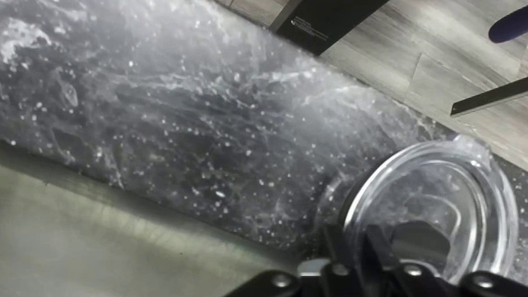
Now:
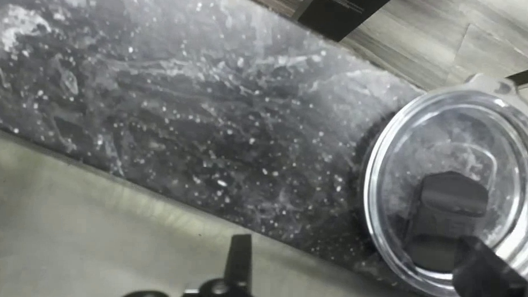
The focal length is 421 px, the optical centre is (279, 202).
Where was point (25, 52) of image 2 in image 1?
[24, 64]
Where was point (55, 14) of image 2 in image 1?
[56, 28]
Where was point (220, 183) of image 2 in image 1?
[219, 194]
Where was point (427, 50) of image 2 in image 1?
[383, 77]
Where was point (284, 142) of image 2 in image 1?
[279, 154]
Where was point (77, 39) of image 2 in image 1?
[77, 53]
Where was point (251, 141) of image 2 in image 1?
[248, 152]
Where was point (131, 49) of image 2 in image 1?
[131, 63]
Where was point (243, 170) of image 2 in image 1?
[240, 181]
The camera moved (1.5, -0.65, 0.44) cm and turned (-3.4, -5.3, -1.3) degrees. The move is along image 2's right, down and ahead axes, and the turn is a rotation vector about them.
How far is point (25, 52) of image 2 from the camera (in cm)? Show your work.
Same point in image 1: (24, 64)
Lens distortion: small
With the camera's turn undone = (24, 64) rotated by (3.4, 5.3, 1.3) degrees = (73, 38)
Parallax in x = 73 - 25 = 48 px
Pixels from centre = 73 - 279 = -206 px
Depth = (focal length * move right - pixels from centre * move ahead) / parallax = (421 * 1.5 - (-206) * 0.44) / 48 = (631.5 - (-90.64)) / 48 = 722.14 / 48 = 15.0 cm
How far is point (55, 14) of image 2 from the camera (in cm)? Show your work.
Same point in image 1: (56, 28)
Lens distortion: small
With the camera's turn undone = (56, 28) rotated by (3.4, 5.3, 1.3) degrees = (103, 2)
Parallax in x = 103 - 55 = 48 px
Pixels from centre = 103 - 279 = -176 px
Depth = (focal length * move right - pixels from centre * move ahead) / parallax = (421 * 1.5 - (-176) * 0.44) / 48 = (631.5 - (-77.44)) / 48 = 708.94 / 48 = 14.8 cm
